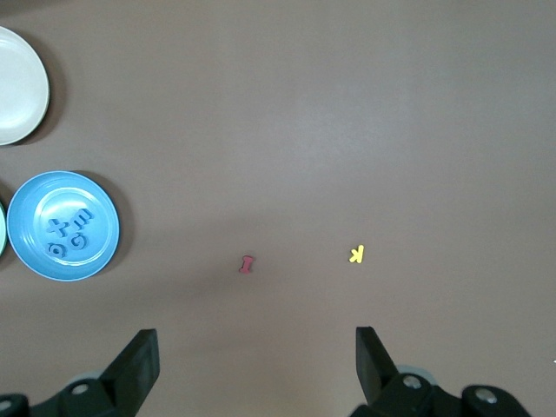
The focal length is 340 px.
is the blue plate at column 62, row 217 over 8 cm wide yes
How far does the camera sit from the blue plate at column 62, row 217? Roughly 60.6 cm from the viewpoint.
